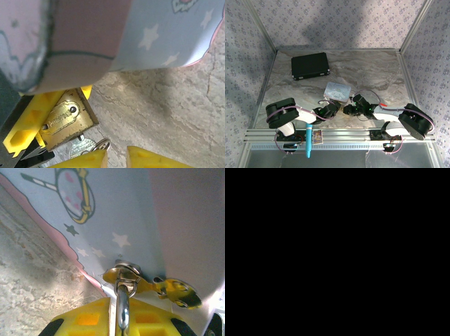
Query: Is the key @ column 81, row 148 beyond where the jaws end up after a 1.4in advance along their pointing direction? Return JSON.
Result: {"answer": true}
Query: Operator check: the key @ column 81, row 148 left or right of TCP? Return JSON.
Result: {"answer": "left"}
